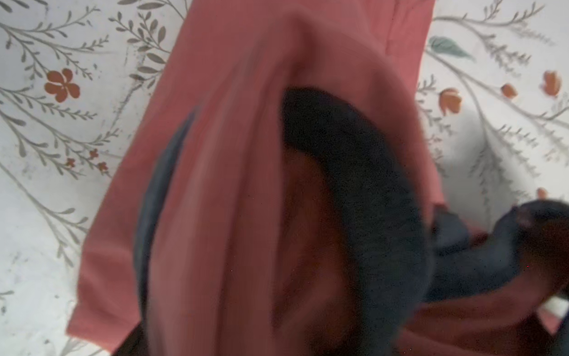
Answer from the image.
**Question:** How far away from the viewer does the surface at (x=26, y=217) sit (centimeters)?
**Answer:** roughly 12.4 centimeters

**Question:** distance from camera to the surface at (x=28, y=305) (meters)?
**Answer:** roughly 0.124 meters

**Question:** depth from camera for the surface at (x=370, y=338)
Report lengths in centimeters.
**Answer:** roughly 7.9 centimeters

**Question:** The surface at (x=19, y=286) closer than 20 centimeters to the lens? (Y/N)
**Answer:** Y

